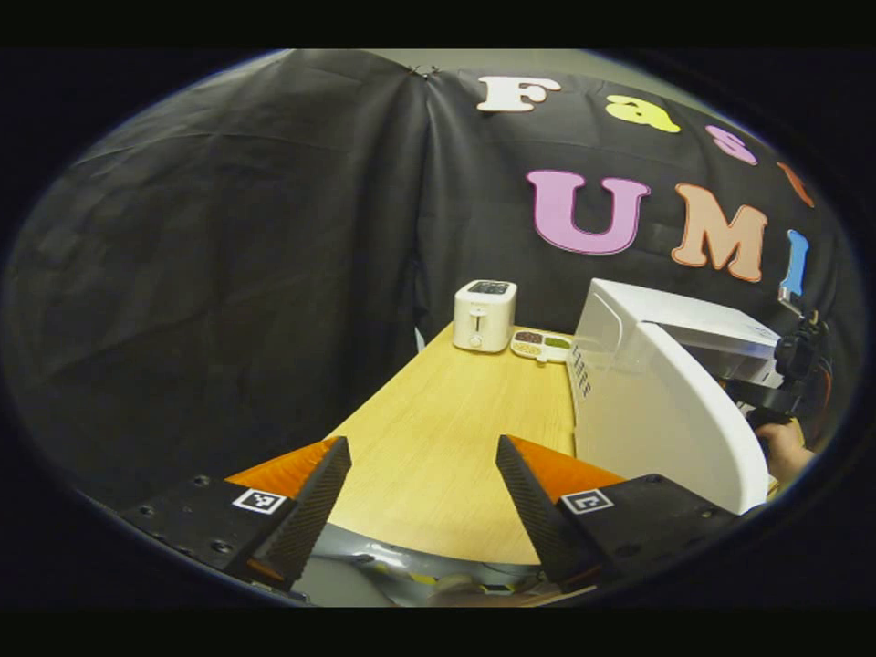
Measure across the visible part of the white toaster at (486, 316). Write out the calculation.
True size ≈ 12.9 cm
Endpoints: (454, 313), (513, 319)
Size in pixels = √((513 − 454)² + (319 − 313)²) = 59 px
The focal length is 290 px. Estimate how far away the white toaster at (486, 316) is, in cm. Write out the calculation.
Depth = focal length × true size ÷ size in pixels = 290 × 12.9 ÷ 59 = 63.4 cm
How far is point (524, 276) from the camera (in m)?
0.761
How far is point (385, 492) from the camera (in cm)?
28.9
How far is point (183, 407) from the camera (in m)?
0.340
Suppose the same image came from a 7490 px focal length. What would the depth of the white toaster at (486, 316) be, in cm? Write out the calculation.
Depth = focal length × true size ÷ size in pixels = 7490 × 12.9 ÷ 59 = 1637.6 cm
